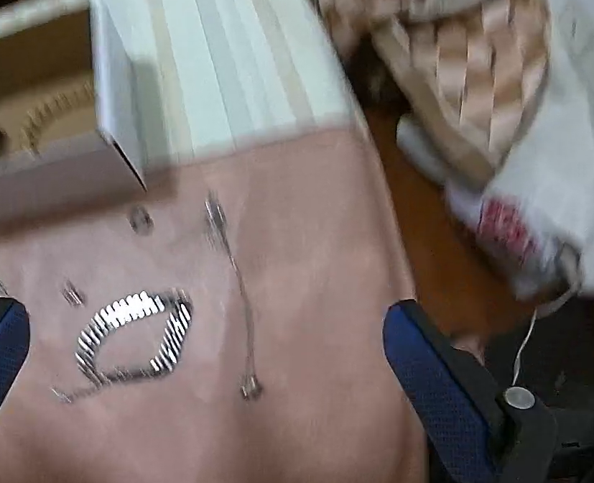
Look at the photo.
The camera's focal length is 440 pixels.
Find the distance between the point at 186,469 and the camera. Reply in plain English.
231 mm, roughly.
Camera distance of the point at 493,39? Reply in plain English.
Approximately 588 mm.
How far from the camera would you say the point at 240,91 is? Reply in plain English.
Close to 299 mm.
